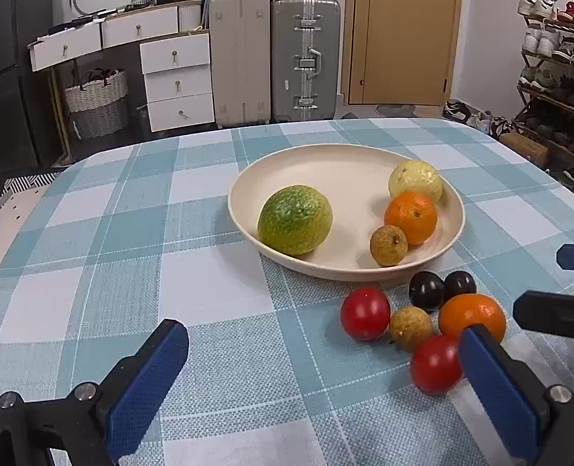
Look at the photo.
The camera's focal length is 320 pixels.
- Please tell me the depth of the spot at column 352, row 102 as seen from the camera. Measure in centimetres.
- 218.9 centimeters
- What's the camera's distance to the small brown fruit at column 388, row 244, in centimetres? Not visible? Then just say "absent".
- 21.8 centimeters
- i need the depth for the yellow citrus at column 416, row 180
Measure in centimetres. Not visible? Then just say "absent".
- 26.3 centimeters
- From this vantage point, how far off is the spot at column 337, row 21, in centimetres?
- 128.2 centimeters
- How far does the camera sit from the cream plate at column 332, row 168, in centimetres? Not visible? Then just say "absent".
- 35.7 centimeters
